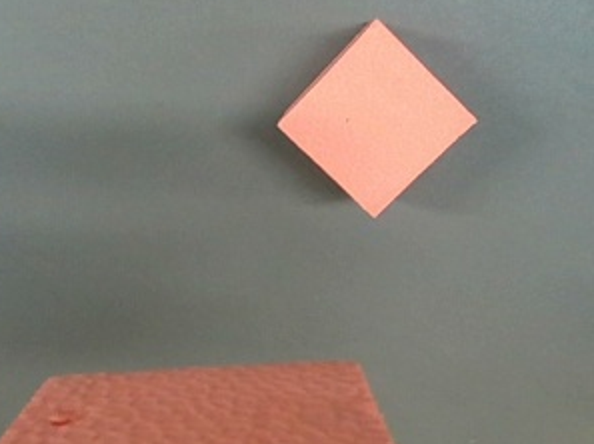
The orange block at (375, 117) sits 320 mm from the camera.
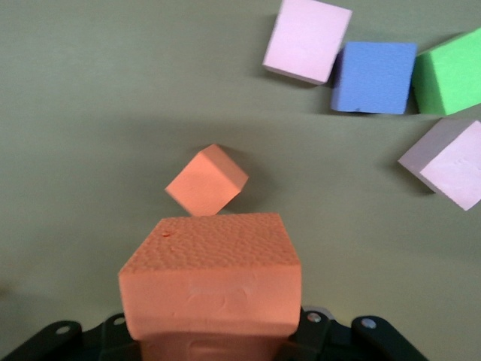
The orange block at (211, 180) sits 302 mm from the camera.
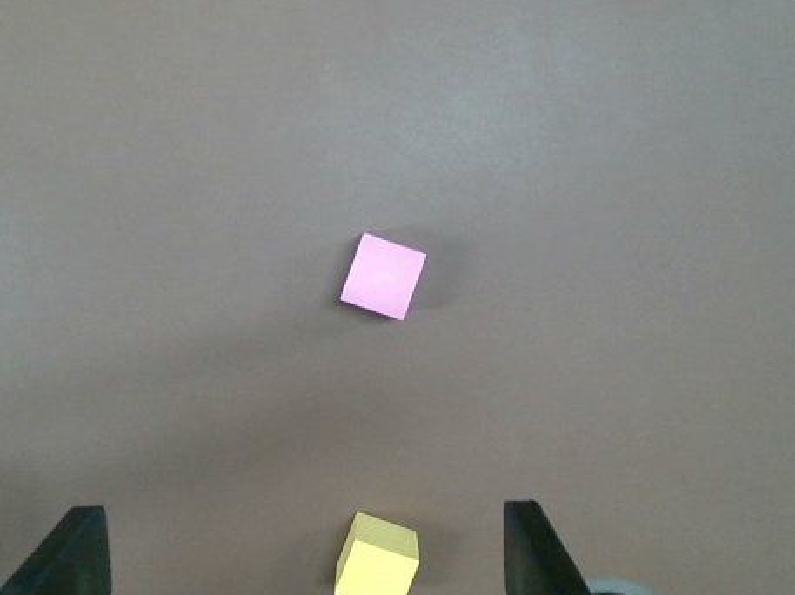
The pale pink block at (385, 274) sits 592 mm from the camera.
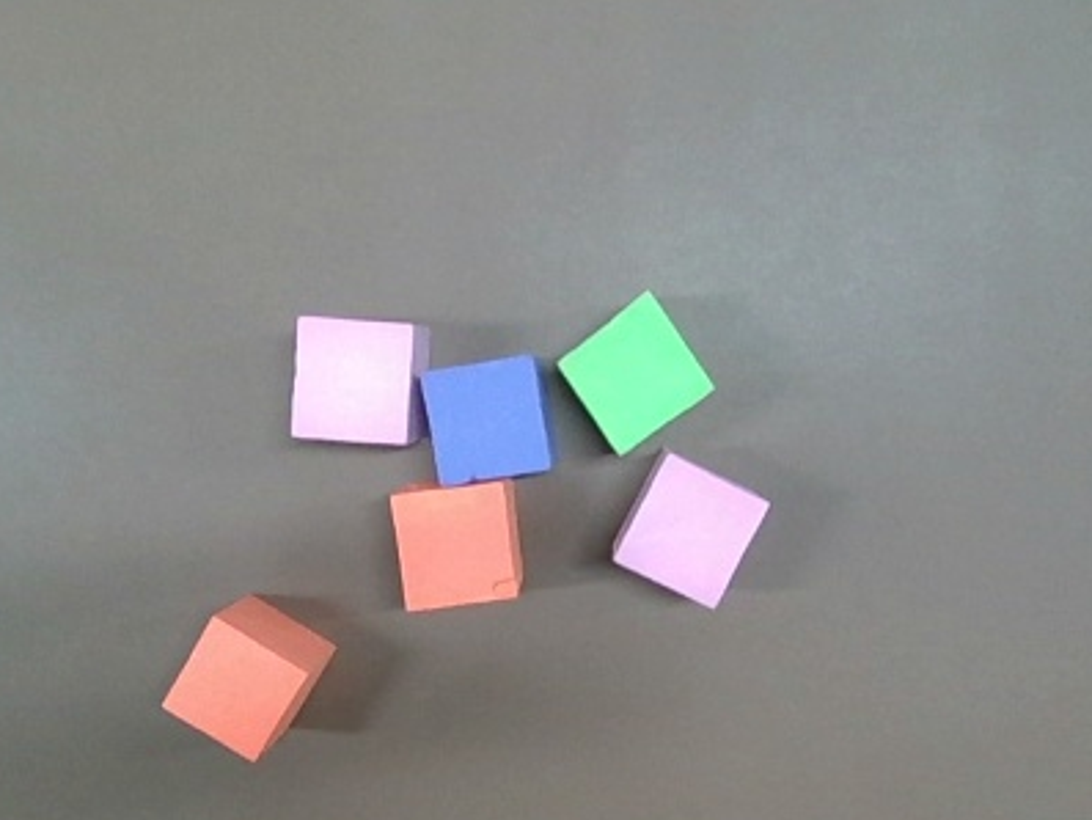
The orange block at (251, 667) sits 564 mm from the camera.
